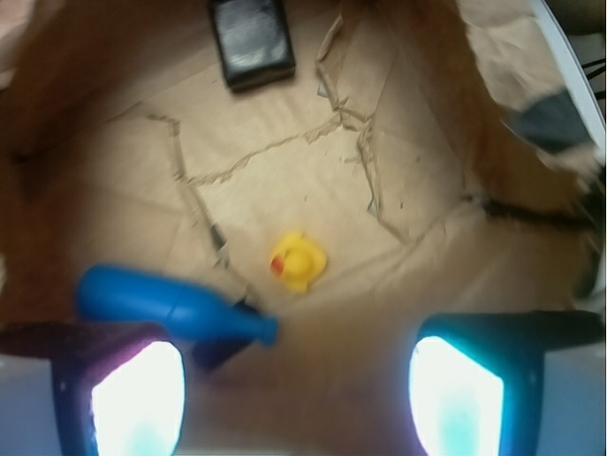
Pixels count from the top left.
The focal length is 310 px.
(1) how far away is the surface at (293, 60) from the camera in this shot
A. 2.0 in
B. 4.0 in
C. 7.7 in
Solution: C
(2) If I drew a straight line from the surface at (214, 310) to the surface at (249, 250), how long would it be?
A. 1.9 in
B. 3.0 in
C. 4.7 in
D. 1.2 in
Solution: A
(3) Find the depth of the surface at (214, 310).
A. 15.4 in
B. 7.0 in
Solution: B
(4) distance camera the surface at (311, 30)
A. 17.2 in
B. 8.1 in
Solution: B
